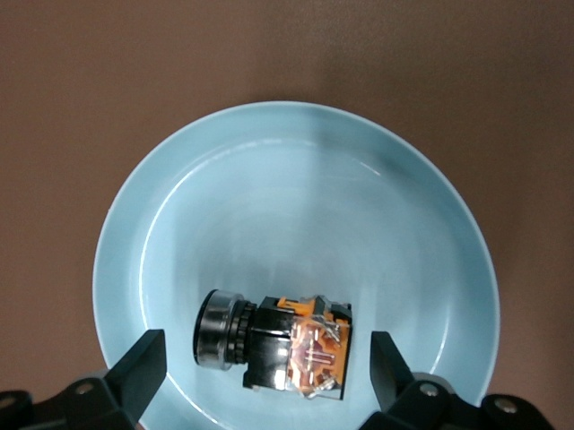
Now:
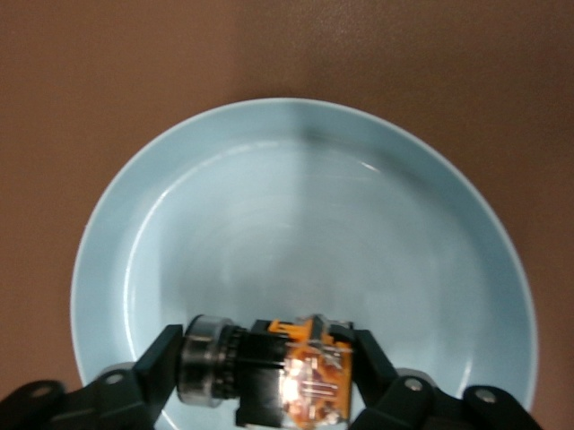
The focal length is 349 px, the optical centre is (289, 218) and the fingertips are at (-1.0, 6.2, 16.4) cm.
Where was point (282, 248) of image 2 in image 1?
[286, 234]
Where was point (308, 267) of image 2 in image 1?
[310, 252]
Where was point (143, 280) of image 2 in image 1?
[158, 260]
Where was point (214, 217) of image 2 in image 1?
[224, 204]
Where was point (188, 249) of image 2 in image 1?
[201, 232]
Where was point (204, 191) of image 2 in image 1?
[215, 182]
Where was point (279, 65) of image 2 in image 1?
[292, 69]
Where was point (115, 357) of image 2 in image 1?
[130, 331]
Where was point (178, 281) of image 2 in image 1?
[191, 260]
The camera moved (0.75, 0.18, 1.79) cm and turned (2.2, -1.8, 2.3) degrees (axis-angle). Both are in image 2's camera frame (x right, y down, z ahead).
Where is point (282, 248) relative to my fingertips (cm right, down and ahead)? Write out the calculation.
In image 1: (286, 234)
Lens distortion: small
Corrected for the turn = (286, 234) rotated by (-2.2, 1.8, -2.3) degrees = (298, 247)
Shift in x = 298 - 282 = 16 px
Pixels from centre = 298 - 289 = 9 px
Depth = (focal length · move right - pixels from centre · move ahead) / shift = (349 · 0.75 - 9 · 1.79) / 16 = (261.75 - 16.11) / 16 = 245.64 / 16 = 15.4 cm
Right of the camera = (x - centre x) · depth / focal length = (282 - 289) · 15.4 / 349 = -0.3 cm
Down from the camera = (y - centre y) · depth / focal length = (248 - 218) · 15.4 / 349 = 1.3 cm
From the fingertips = (right, down, depth) - fingertips = (-0.3, 1.3, 15.4) - (-1.0, 6.2, 16.4) = (0.7, -4.9, -1.0) cm
Between the fingers? no
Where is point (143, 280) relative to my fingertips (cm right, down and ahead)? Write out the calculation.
In image 1: (158, 260)
Lens distortion: small
Corrected for the turn = (158, 260) rotated by (-2.2, 1.8, -2.3) degrees = (172, 278)
Shift in x = 172 - 143 = 29 px
Pixels from centre = 172 - 289 = -117 px
Depth = (focal length · move right - pixels from centre · move ahead) / shift = (349 · 0.75 - (-117) · 1.79) / 29 = (261.75 - (-209.43)) / 29 = 471.18 / 29 = 16.2 cm
Right of the camera = (x - centre x) · depth / focal length = (143 - 289) · 16.2 / 349 = -6.8 cm
Down from the camera = (y - centre y) · depth / focal length = (280 - 218) · 16.2 / 349 = 2.9 cm
From the fingertips = (right, down, depth) - fingertips = (-6.8, 2.9, 16.2) - (-1.0, 6.2, 16.4) = (-5.8, -3.3, -0.2) cm
Between the fingers? no
